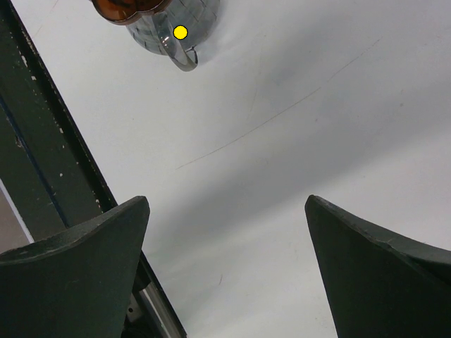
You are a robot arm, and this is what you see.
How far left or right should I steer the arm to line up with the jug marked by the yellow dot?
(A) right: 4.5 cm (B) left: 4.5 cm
B
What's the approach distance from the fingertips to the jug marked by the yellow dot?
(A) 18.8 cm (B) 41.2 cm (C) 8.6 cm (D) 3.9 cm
A
